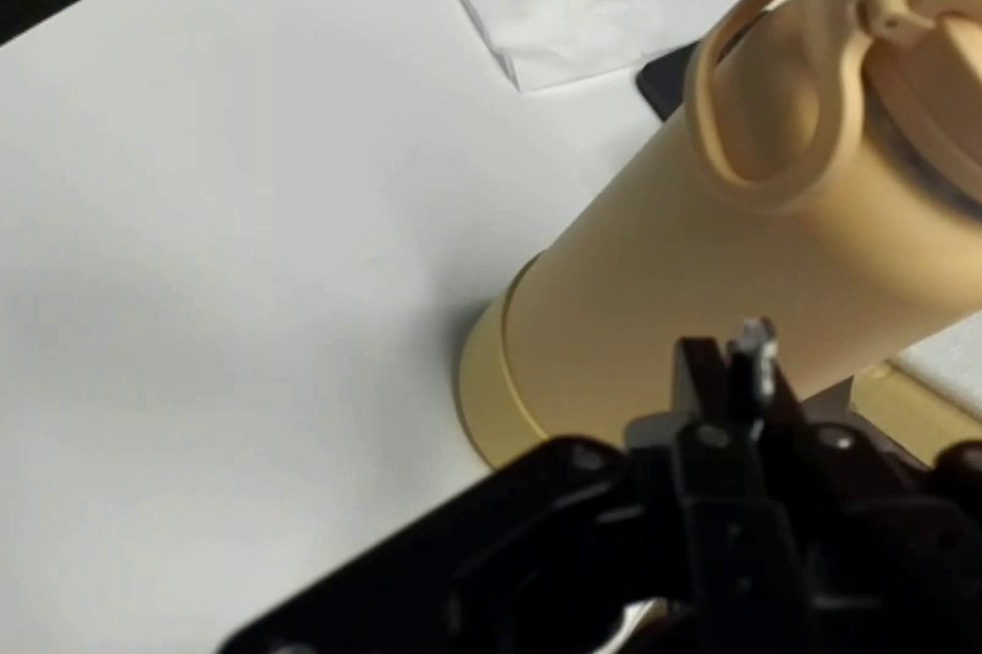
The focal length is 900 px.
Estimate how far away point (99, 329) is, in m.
0.301
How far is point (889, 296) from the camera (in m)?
0.200
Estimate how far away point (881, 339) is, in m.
0.217
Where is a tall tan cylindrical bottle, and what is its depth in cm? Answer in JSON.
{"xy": [953, 88], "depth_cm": 17.2}
